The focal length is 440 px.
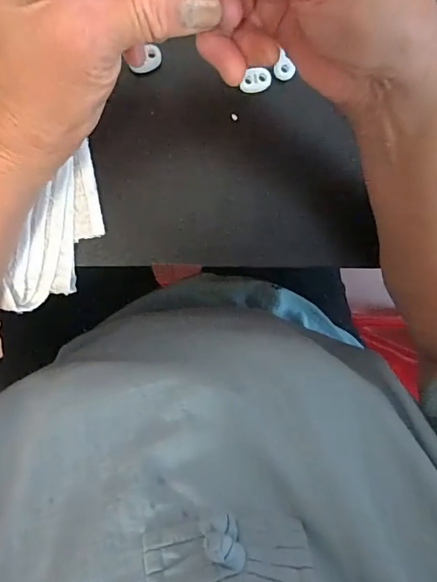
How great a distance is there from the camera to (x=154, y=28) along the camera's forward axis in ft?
0.596

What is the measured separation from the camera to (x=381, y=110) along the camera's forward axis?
0.219 meters

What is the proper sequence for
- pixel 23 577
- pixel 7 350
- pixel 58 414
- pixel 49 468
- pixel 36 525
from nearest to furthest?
pixel 23 577
pixel 36 525
pixel 49 468
pixel 58 414
pixel 7 350

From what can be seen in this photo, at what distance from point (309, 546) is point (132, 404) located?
0.413 ft

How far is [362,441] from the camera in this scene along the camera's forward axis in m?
0.233

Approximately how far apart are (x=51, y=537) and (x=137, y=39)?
0.741ft

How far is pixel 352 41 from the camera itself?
0.629 ft

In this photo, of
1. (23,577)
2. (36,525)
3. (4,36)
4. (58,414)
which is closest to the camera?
(4,36)

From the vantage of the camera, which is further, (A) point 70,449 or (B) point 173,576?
(A) point 70,449

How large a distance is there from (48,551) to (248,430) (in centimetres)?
11.2

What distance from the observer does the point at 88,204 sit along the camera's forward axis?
0.946ft

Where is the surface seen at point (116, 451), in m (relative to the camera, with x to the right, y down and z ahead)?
(-0.057, 0.089, 0.243)

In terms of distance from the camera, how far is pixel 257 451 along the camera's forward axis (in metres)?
0.233

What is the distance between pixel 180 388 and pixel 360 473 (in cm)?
11.4

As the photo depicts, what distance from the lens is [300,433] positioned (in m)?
0.236

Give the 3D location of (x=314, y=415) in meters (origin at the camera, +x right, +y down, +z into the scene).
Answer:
(0.054, 0.070, 0.247)

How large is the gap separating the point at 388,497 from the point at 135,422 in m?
0.139

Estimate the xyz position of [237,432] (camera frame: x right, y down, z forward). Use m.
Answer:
(0.011, 0.079, 0.244)

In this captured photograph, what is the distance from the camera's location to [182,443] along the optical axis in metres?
0.243

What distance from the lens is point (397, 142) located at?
230 mm

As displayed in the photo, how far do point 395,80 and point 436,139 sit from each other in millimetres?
42

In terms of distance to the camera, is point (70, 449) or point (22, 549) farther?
point (70, 449)

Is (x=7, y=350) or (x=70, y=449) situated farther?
(x=7, y=350)
